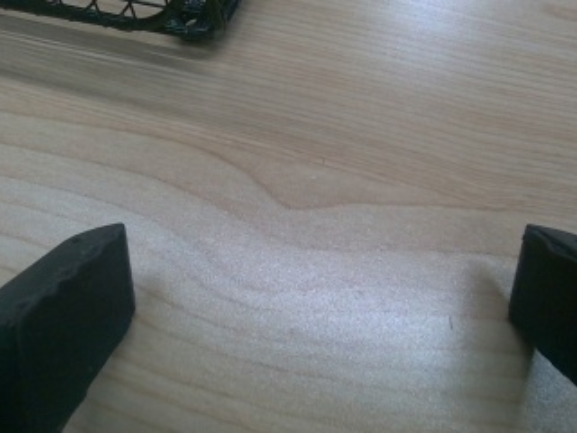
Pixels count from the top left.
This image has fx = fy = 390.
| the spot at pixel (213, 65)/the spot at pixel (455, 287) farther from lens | spot at pixel (213, 65) |
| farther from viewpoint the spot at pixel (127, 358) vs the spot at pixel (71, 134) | spot at pixel (71, 134) |
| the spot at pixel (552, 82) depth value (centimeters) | 13.1 |
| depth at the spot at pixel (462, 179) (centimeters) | 11.4 |
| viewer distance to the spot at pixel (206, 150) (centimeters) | 11.8 |
